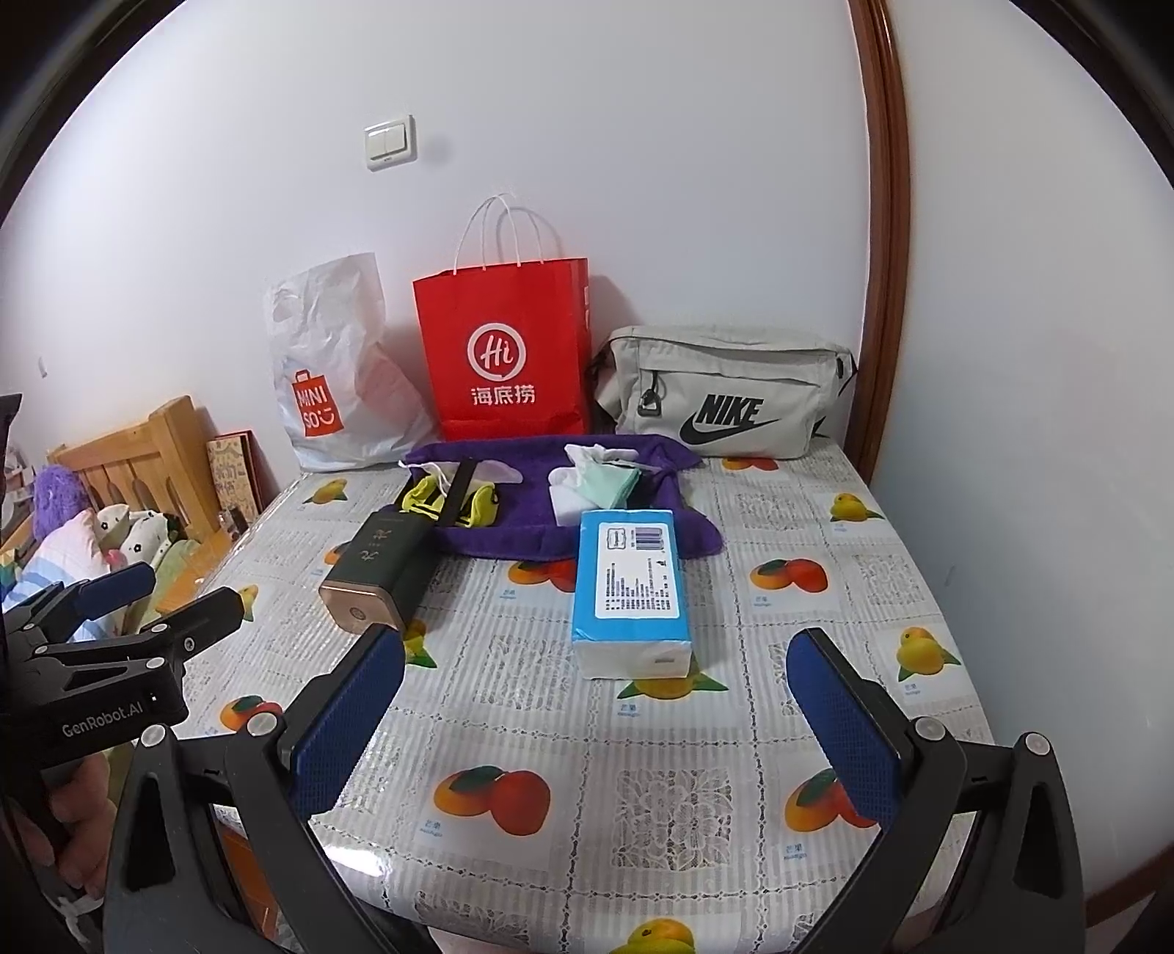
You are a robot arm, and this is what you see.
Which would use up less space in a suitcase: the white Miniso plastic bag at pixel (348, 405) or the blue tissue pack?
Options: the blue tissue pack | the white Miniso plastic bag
the blue tissue pack
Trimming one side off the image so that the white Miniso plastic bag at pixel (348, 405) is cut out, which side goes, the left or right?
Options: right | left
left
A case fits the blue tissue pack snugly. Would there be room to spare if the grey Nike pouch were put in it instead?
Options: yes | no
no
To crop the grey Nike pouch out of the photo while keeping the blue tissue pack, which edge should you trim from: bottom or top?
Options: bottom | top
top
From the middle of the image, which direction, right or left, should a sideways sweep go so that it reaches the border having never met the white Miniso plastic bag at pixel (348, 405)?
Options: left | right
right
